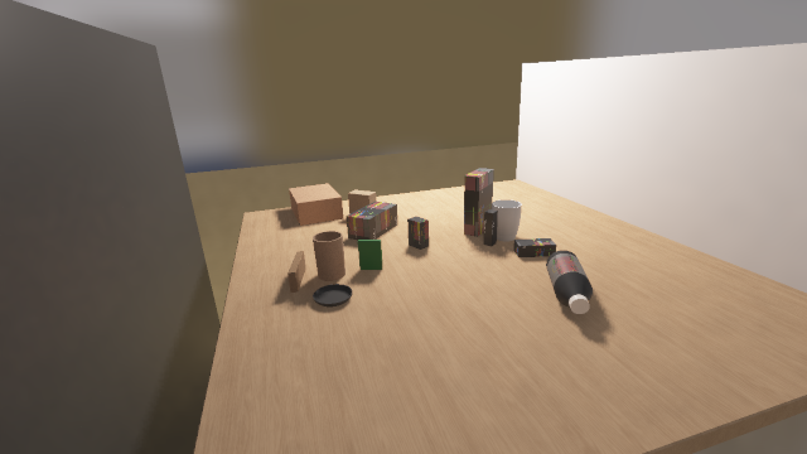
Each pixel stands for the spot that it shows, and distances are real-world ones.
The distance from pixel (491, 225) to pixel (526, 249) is 10 centimetres.
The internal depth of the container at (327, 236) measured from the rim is 9 centimetres.
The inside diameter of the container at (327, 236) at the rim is 6 centimetres.
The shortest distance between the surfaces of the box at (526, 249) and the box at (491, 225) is 5 centimetres.
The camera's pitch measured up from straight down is 70 deg.
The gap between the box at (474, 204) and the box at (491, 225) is 4 centimetres.
